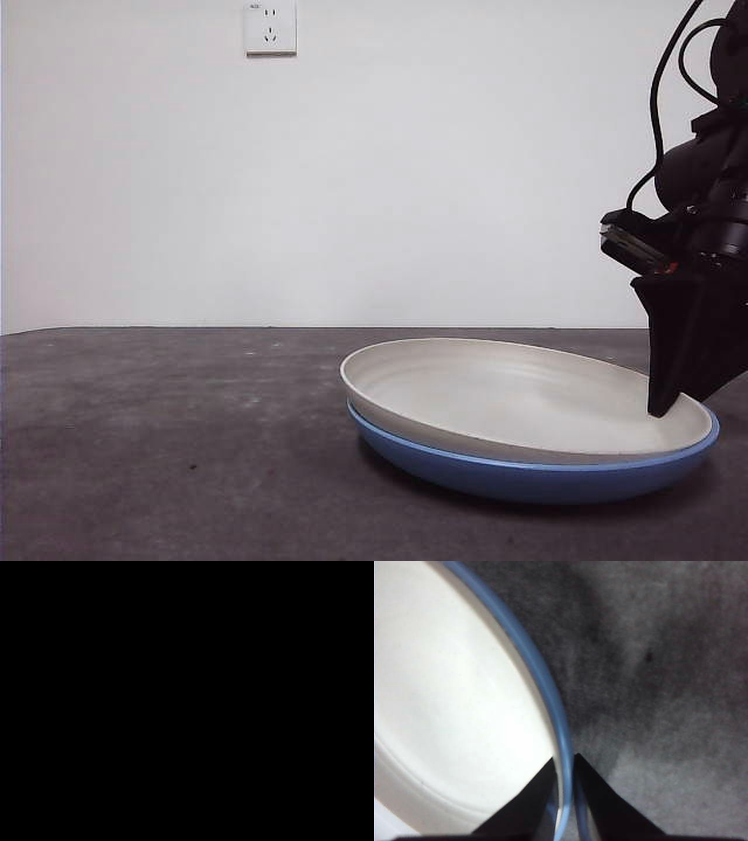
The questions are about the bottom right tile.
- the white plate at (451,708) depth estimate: 166 mm
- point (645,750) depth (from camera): 122 mm
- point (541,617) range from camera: 121 mm
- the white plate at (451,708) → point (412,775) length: 85 mm
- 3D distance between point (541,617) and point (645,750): 78 mm
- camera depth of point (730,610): 88 mm
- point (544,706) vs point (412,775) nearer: Point (544,706)
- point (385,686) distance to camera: 181 mm
